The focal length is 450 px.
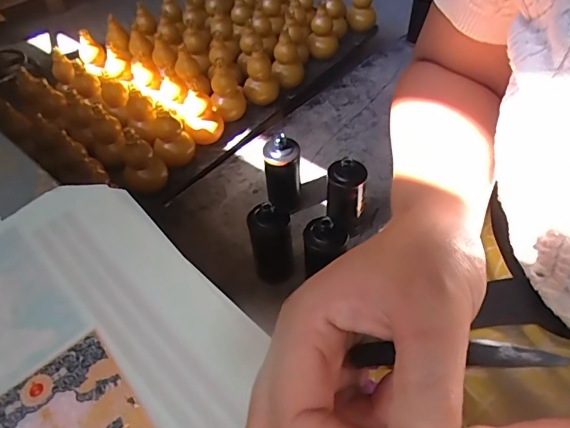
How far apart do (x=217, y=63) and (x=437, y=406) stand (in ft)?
3.820

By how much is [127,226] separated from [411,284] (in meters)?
0.283

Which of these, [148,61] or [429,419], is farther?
[148,61]

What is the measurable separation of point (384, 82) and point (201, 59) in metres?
0.555

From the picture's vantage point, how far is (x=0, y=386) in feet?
0.990

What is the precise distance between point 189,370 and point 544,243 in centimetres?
22.4

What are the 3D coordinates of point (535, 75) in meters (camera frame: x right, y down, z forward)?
(0.120, -0.066, 0.216)

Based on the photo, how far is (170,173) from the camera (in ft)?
3.618

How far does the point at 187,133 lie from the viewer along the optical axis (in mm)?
1146

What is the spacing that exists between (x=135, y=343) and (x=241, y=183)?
2.668 ft

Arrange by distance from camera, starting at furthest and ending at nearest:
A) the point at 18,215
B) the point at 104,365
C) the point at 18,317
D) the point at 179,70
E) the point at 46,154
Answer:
the point at 179,70 → the point at 46,154 → the point at 18,215 → the point at 18,317 → the point at 104,365

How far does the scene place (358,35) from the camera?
1.523 metres

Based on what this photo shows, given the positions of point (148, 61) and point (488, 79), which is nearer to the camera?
point (488, 79)

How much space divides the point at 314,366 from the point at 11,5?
6.530 feet

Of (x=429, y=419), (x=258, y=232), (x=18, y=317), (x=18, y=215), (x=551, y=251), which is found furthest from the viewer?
(x=258, y=232)

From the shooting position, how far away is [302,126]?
4.047 feet

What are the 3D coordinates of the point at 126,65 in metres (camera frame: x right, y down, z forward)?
(-0.444, -0.418, 1.290)

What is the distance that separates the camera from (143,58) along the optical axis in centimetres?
120.0

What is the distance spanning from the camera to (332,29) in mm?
1415

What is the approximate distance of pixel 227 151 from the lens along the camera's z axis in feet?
3.948

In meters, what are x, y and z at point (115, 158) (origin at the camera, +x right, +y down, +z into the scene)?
(-0.413, -0.135, 1.118)

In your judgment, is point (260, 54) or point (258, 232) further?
point (260, 54)

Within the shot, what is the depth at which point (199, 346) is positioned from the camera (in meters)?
0.304
